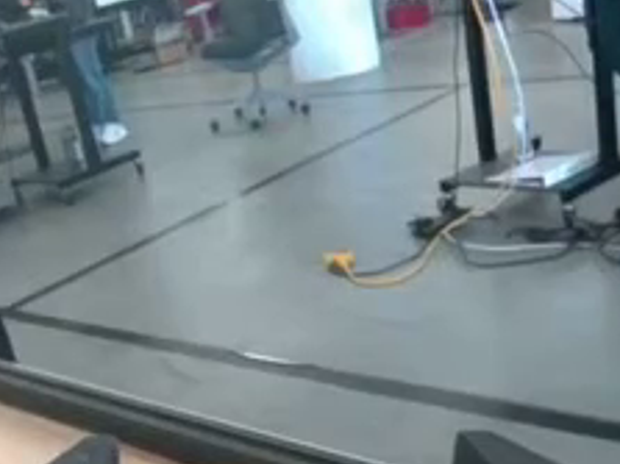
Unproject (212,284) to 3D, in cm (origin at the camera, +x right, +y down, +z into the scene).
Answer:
(-34.1, 18.4, 308.9)

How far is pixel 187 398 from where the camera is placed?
2320 millimetres

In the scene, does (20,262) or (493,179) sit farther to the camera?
(20,262)

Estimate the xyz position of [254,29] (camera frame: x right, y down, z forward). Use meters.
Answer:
(-0.320, -1.090, 5.012)

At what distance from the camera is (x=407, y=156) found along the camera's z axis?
4.133 m

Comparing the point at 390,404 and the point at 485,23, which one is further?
the point at 485,23

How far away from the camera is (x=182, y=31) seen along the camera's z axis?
549.7cm

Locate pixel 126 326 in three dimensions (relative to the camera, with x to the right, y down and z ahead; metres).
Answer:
(-0.596, 0.306, 2.859)

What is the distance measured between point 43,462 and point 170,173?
13.631 feet

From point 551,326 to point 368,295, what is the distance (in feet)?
1.958

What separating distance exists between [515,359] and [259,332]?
0.765 metres

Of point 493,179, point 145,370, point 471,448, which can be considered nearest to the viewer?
point 471,448

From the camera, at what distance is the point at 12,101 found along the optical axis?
15.932ft

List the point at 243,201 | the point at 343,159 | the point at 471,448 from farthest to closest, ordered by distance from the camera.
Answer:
the point at 343,159
the point at 243,201
the point at 471,448

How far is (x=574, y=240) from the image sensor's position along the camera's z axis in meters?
2.943

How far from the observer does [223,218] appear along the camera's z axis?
381.9 cm

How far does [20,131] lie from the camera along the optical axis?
482.4cm

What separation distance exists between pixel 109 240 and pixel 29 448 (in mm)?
3252

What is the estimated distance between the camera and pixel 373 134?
4565 mm

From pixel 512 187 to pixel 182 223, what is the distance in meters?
1.401

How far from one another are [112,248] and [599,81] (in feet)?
6.227

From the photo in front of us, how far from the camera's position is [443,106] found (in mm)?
4757

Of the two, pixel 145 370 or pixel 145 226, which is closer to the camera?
pixel 145 370
